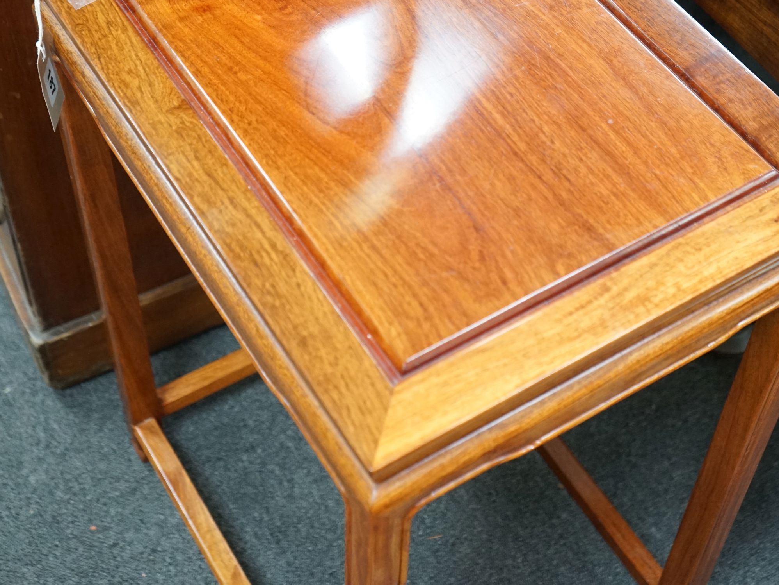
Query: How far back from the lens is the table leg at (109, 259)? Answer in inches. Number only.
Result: 48.2
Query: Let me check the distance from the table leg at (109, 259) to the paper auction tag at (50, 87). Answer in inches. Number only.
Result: 7.1
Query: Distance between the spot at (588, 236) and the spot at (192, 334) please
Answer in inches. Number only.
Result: 24.0
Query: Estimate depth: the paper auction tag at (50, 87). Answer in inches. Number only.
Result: 42.7
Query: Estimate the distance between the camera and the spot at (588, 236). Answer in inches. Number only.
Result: 37.5
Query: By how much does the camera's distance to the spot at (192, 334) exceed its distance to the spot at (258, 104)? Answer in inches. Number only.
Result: 19.0
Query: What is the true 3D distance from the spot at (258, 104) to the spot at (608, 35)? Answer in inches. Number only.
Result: 8.5
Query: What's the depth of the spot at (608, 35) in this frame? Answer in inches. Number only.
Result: 41.1
